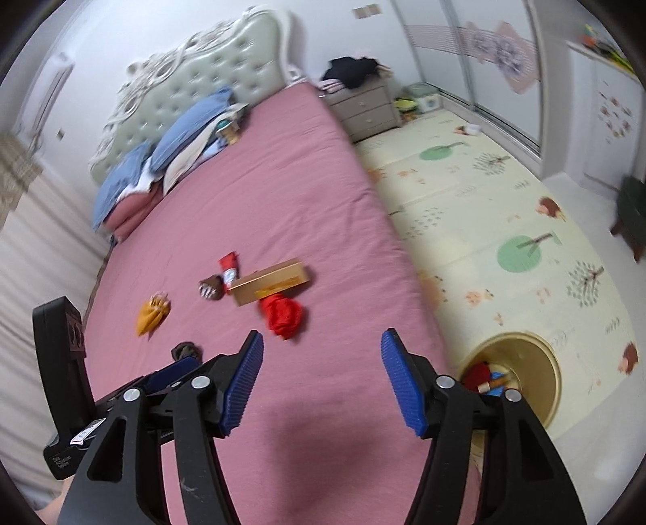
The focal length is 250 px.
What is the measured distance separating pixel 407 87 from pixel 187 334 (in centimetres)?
207.1

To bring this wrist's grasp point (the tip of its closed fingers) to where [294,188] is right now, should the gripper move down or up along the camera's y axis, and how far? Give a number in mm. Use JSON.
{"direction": "up", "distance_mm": 242}

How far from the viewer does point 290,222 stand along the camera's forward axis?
0.525 meters

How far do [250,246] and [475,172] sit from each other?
3.645ft

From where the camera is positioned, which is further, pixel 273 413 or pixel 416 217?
pixel 416 217

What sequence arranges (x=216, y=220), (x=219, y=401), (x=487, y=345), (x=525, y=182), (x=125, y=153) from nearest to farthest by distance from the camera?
(x=219, y=401)
(x=487, y=345)
(x=216, y=220)
(x=525, y=182)
(x=125, y=153)

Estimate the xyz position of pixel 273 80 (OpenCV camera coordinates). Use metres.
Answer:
(-0.316, -1.256, 1.254)

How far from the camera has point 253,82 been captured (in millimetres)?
1242

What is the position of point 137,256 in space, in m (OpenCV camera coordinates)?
(-0.954, -0.080, 1.018)

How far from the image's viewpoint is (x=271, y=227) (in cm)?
54.6

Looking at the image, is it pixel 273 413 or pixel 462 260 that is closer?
pixel 273 413

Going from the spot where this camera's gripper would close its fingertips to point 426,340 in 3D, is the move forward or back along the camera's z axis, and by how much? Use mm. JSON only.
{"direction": "forward", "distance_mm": 170}

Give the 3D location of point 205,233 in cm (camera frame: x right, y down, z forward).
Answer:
(-35.8, -11.8, 69.9)

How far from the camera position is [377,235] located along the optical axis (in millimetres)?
419

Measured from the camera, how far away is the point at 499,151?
972 mm

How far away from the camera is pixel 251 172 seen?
77.9 centimetres

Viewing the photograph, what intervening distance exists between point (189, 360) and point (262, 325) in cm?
20.5

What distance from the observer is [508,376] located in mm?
537

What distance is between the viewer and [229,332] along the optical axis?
0.441 meters

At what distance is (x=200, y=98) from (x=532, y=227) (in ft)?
6.673

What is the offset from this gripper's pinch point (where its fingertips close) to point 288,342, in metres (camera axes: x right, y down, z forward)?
(-0.054, 0.074, 0.246)

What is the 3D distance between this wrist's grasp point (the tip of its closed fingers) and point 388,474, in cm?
23.2

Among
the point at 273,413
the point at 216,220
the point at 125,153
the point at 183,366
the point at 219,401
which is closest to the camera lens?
the point at 219,401

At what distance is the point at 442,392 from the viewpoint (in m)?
0.072

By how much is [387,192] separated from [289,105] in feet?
2.270

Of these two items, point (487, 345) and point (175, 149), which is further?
point (175, 149)

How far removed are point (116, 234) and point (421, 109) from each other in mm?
2432
